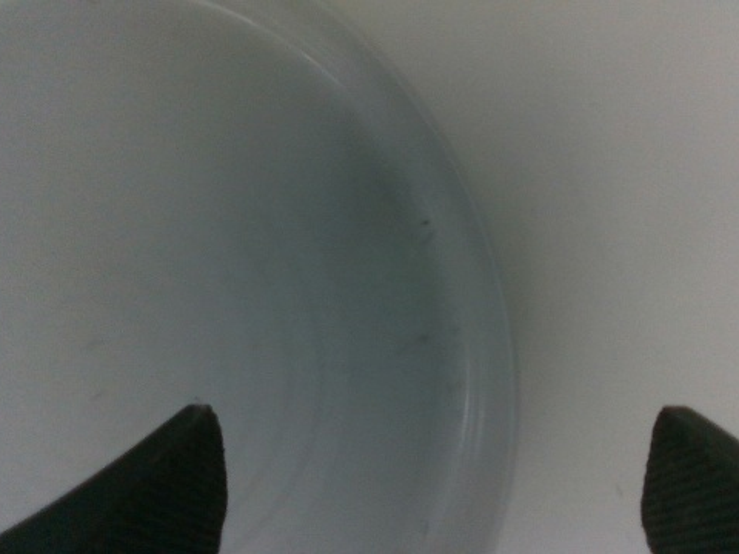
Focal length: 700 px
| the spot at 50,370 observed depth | 0.171 meters |
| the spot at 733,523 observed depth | 0.089 meters |
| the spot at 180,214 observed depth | 0.160 meters |
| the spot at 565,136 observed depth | 0.148 meters |
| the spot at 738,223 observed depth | 0.145 meters |
